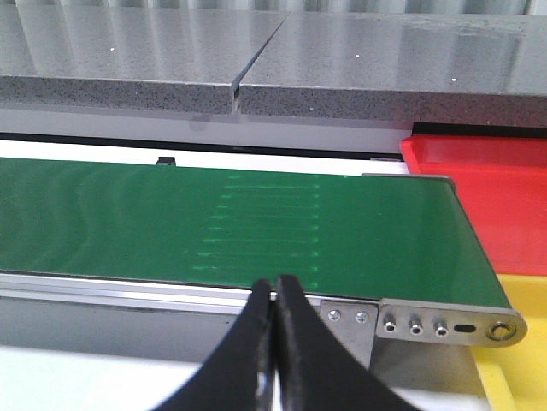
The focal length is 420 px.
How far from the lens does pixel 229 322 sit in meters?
0.27

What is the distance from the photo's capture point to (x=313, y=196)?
343 millimetres

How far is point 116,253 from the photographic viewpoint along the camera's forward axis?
283 millimetres

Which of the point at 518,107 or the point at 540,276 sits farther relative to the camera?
the point at 518,107

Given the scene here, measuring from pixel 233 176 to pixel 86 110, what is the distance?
1.010ft

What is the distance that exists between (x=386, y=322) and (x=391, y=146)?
34.1 centimetres

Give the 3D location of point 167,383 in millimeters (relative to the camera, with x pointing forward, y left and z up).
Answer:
(280, 68, -124)

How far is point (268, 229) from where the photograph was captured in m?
0.30

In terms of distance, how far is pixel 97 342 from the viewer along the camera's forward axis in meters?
0.30

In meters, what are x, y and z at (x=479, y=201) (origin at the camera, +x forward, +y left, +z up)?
(0.462, -0.227, -0.006)

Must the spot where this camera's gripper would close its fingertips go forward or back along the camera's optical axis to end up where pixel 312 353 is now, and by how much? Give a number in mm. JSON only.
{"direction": "back", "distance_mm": 39}

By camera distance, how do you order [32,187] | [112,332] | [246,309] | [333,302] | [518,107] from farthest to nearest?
[518,107] → [32,187] → [112,332] → [333,302] → [246,309]

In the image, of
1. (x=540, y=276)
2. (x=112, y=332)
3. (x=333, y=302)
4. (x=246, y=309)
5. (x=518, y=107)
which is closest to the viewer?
(x=246, y=309)

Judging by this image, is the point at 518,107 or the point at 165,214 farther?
the point at 518,107

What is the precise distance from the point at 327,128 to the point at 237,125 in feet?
0.39

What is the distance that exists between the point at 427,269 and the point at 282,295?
0.19 metres

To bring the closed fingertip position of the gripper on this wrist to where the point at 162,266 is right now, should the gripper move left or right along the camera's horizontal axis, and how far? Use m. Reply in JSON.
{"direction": "left", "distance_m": 0.072}

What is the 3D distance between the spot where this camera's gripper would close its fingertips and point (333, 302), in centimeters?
13.9

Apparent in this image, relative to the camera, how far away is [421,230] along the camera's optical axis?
0.992 feet

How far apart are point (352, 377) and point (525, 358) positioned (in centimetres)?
29.3

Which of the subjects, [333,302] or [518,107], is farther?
[518,107]

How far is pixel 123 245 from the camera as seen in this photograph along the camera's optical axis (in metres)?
0.29

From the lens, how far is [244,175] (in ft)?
1.22

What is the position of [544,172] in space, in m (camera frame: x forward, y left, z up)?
(0.512, -0.329, 0.028)

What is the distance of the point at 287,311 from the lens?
9.4cm

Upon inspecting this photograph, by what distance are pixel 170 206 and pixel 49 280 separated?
0.10 m

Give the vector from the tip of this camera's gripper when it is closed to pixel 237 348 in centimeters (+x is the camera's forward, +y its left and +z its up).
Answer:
(-3.7, 0.9, 0.3)
